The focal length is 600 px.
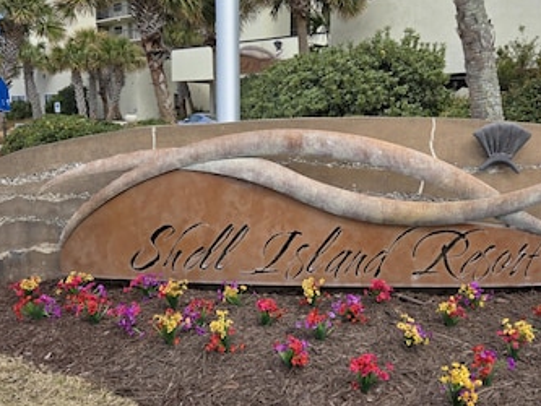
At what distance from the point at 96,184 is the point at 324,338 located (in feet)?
7.78

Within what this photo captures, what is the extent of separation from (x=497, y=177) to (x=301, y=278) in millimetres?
1710

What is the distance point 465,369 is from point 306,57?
285 inches

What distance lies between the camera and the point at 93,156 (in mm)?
5066

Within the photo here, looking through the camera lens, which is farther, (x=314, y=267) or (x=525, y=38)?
(x=525, y=38)

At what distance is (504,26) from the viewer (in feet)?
51.5

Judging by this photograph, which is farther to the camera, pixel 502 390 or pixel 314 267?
pixel 314 267

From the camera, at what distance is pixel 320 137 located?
14.6ft

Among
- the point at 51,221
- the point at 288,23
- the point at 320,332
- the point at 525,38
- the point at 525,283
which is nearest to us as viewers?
the point at 320,332

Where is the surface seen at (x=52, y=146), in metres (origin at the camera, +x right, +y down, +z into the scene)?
(-1.80, -0.47, 5.21)

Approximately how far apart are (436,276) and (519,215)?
30.6 inches

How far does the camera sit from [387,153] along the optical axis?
172 inches

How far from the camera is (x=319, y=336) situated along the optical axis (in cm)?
378

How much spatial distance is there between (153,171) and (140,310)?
40.9 inches

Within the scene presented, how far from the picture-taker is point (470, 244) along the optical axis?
4357 millimetres

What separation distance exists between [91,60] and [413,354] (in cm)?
3755

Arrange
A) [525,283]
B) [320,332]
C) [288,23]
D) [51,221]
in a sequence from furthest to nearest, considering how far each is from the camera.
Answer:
[288,23] → [51,221] → [525,283] → [320,332]

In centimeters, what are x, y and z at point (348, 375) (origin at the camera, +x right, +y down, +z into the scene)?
(44, 96, 333)

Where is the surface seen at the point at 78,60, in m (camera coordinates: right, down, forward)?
(-11.78, -8.85, 38.35)

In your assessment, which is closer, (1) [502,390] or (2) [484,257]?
(1) [502,390]

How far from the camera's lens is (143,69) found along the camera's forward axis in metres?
39.8

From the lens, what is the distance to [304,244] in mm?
4497

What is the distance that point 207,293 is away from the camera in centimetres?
471
